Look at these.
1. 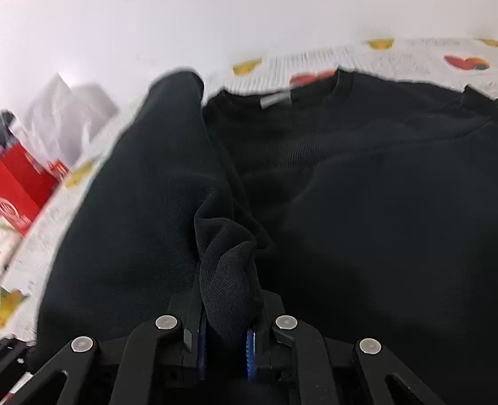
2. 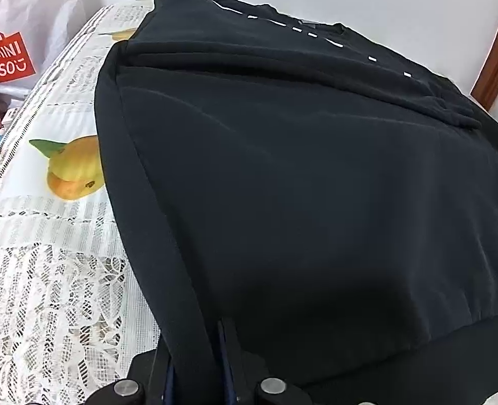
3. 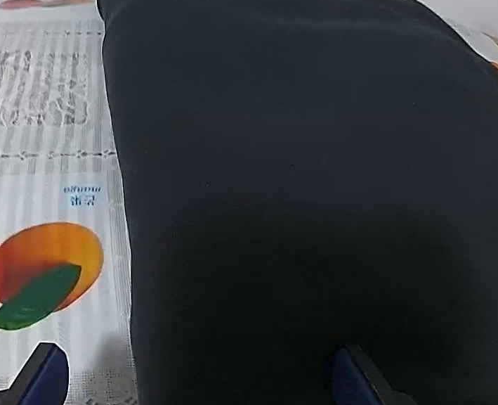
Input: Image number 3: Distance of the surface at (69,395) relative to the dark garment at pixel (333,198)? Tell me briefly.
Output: ~10.9 cm
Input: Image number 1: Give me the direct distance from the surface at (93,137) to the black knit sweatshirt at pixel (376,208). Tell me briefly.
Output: Roughly 61.9 cm in a straight line.
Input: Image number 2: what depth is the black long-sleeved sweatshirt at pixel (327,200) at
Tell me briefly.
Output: Approximately 17.1 cm.
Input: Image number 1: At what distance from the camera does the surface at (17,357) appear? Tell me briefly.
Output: It's roughly 11.2 cm from the lens.
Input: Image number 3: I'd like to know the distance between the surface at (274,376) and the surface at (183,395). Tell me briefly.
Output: Estimated: 2.4 cm.
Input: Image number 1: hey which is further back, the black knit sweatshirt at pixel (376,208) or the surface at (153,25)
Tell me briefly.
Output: Farther: the surface at (153,25)
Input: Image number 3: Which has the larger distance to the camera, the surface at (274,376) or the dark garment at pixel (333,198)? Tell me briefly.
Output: The dark garment at pixel (333,198), by depth.
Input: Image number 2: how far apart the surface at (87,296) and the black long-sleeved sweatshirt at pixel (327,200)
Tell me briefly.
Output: Somewhere around 13.3 cm.
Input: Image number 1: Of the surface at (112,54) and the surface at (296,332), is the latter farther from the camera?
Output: no
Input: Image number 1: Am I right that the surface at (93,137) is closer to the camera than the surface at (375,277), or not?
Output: no
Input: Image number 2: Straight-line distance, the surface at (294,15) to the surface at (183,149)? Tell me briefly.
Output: About 55.6 cm, straight-line.
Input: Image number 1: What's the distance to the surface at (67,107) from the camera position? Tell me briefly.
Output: 50.0 cm.
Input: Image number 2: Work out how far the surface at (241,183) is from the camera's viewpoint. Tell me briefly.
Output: It's roughly 16.4 cm from the lens.
